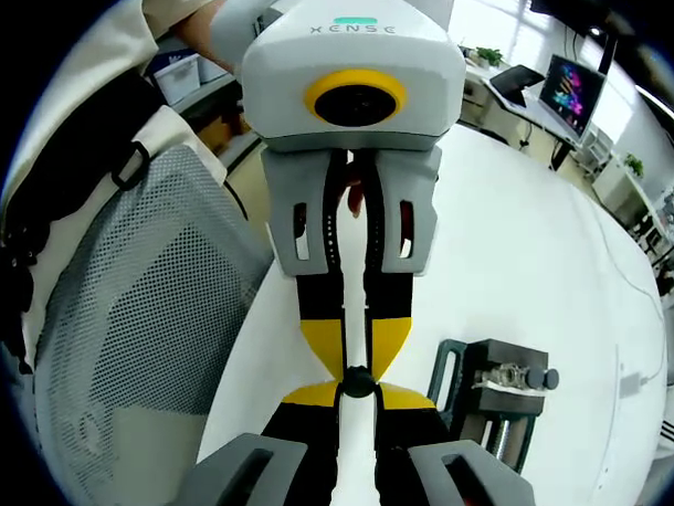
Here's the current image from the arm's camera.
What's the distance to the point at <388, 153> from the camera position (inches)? 3.9 inches.
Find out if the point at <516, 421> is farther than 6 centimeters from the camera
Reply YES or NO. YES.
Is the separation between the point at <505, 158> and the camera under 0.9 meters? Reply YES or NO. YES.
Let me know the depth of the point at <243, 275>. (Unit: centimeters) 23.7 centimeters.
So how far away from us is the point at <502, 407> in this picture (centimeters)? 11.9 centimeters.
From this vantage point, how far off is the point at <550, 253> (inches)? 9.8 inches.
